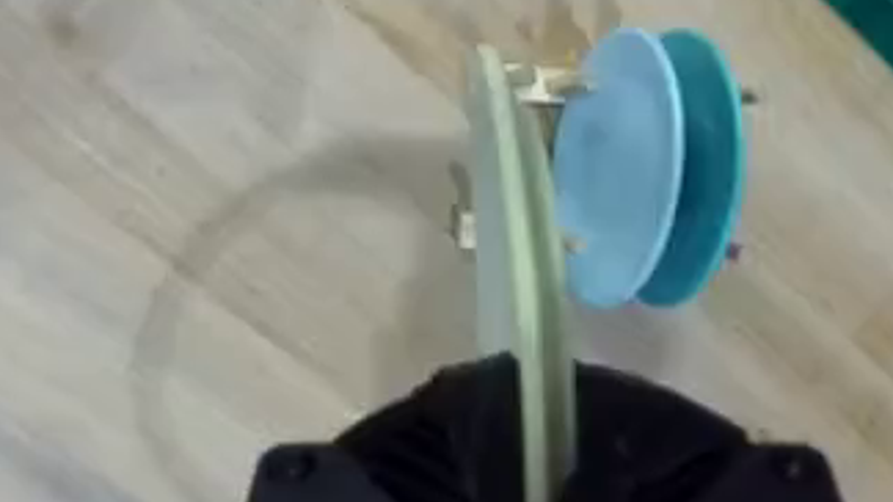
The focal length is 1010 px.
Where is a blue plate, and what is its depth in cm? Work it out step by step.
Location: (621, 131)
Endpoints: (620, 31), (620, 304)
Apparent size = 304 - 31 = 273 px
Physical size ≈ 11.1 cm
Depth = focal length × physical size / apparent size = 1010 × 11.1 / 273 = 41.1 cm
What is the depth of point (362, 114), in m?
0.452
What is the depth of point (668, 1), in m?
0.475
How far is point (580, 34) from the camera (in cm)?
46.8
